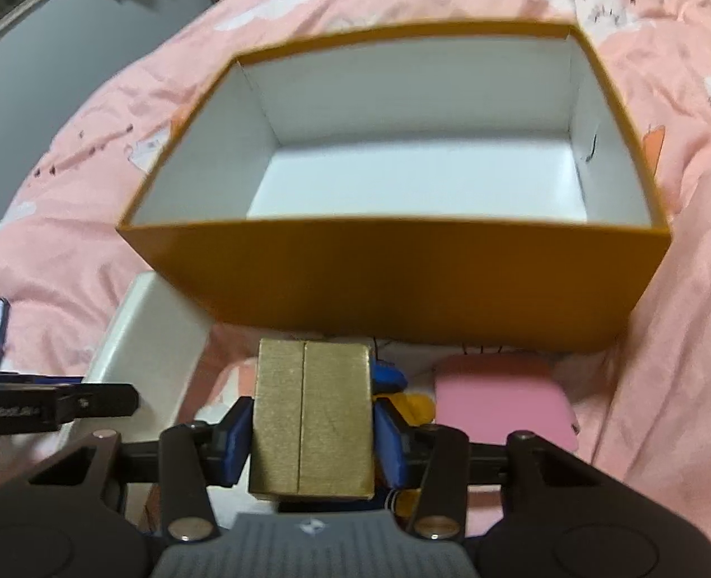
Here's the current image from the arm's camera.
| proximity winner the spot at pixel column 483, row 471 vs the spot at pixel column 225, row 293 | the spot at pixel column 483, row 471 |
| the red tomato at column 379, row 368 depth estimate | no red tomato in view |
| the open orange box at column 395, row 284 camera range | 21.7 centimetres |
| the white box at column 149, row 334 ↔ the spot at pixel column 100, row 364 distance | 3.7 centimetres |
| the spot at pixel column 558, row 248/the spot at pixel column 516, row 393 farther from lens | the spot at pixel column 516, row 393 |
